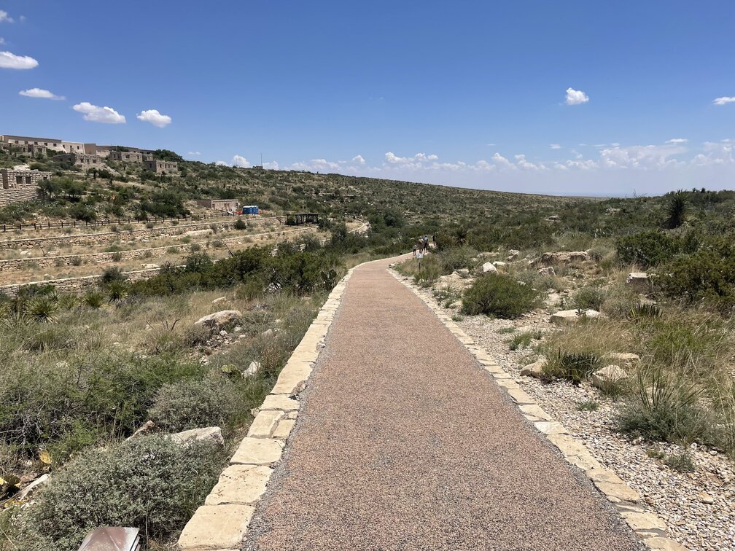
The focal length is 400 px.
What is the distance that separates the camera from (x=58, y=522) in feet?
8.21

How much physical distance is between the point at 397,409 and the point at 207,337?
4904 millimetres

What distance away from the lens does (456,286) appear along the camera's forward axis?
11.8 meters

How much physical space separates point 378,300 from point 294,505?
24.3ft

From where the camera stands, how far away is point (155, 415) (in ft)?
13.0

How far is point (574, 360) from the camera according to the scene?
5168 millimetres

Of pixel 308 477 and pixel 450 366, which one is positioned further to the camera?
pixel 450 366

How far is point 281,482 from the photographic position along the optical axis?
301cm

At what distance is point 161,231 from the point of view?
1208 inches

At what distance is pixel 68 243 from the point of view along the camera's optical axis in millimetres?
24875

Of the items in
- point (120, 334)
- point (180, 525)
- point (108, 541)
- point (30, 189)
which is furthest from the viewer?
point (30, 189)

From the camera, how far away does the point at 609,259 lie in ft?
40.3

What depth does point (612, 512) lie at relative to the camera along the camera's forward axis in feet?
8.87

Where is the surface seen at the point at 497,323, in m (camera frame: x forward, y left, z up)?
(7.90, -2.55, -0.95)

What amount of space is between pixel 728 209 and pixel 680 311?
23.6m

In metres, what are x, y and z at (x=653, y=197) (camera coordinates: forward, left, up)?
(40.44, -28.66, 7.78)

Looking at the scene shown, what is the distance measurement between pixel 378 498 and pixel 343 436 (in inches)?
35.2

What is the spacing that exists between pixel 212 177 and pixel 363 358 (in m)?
65.8

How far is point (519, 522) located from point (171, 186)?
5651 centimetres

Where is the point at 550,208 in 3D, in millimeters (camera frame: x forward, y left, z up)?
(47562, -21602, 7859)

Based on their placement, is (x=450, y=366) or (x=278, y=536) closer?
(x=278, y=536)

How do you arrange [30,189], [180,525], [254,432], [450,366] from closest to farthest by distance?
1. [180,525]
2. [254,432]
3. [450,366]
4. [30,189]

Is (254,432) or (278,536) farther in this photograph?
(254,432)
